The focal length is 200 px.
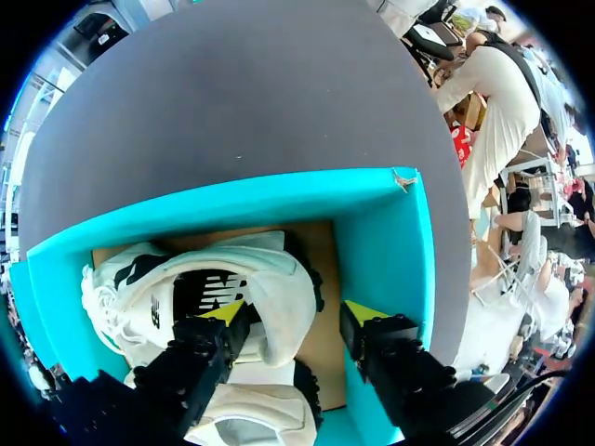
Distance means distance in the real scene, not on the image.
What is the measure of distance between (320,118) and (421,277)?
205 millimetres

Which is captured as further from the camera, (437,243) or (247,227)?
(437,243)

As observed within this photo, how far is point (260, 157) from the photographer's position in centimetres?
20.1

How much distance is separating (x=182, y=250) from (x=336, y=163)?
0.194 m

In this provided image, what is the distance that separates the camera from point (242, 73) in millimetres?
200

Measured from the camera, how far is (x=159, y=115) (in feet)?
0.630

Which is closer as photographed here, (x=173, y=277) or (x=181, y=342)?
(x=181, y=342)

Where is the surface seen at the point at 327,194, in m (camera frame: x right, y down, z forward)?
(0.011, -0.012, 0.069)

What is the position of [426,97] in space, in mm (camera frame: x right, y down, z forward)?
(218, -219, 219)

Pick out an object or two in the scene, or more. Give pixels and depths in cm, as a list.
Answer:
- box wall (381, 242): 9.9 cm

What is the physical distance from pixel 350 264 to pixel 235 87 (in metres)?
0.250

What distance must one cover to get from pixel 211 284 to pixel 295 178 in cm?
12.8

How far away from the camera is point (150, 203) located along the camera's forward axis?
60 mm

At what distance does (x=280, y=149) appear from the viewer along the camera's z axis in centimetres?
20.2

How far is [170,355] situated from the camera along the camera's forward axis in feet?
0.176

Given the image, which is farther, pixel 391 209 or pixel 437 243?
pixel 437 243

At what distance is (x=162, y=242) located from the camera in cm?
18.5

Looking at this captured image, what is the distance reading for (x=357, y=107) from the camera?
209 mm
